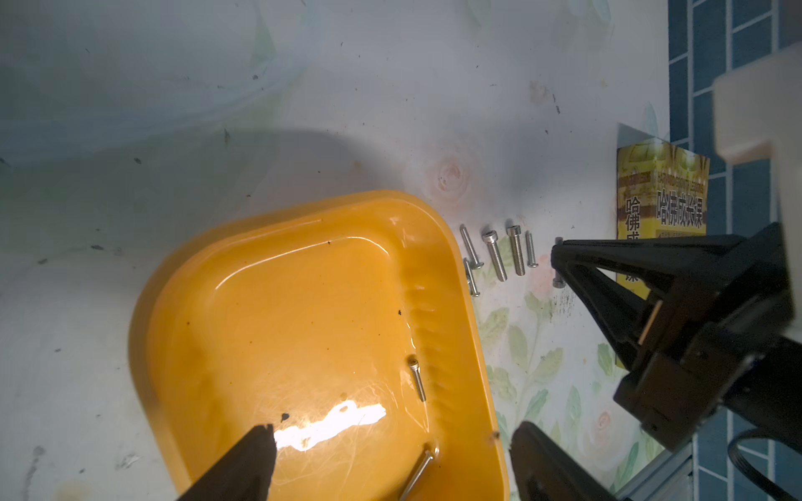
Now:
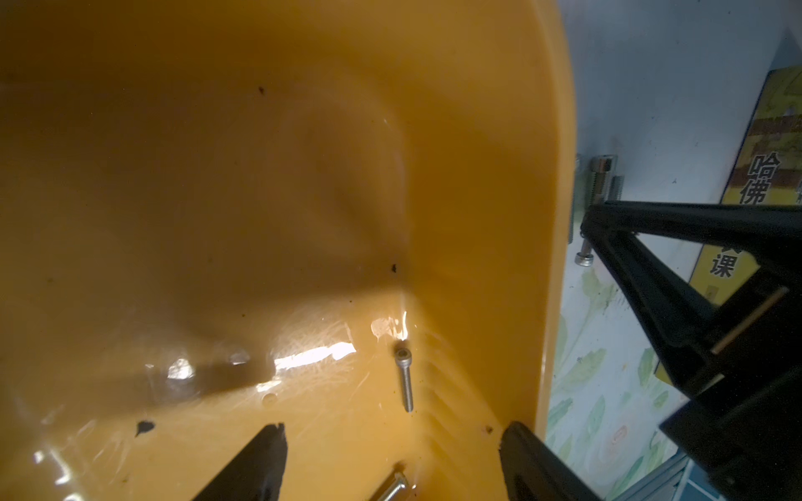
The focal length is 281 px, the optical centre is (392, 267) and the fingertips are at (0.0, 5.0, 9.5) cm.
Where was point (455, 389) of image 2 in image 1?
[450, 376]
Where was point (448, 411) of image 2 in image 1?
[449, 393]
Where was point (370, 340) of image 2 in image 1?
[393, 356]
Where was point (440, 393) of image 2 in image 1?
[442, 384]
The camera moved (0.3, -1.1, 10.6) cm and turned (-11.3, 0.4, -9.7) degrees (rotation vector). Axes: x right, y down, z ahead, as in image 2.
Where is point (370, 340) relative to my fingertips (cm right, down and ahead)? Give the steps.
In image 1: (393, 356)
Lens distortion: small, but non-square pixels can throw off triangulation
Depth by eye ≈ 13.2 cm
Right of the camera ≈ -1.0 cm
Down from the camera ≈ 3.2 cm
Offset = (right, down, depth) - fingertips = (-1.0, 3.2, 13.2) - (0.0, 5.0, 9.5) = (-1.0, -1.8, 3.7) cm
Between the fingers? no
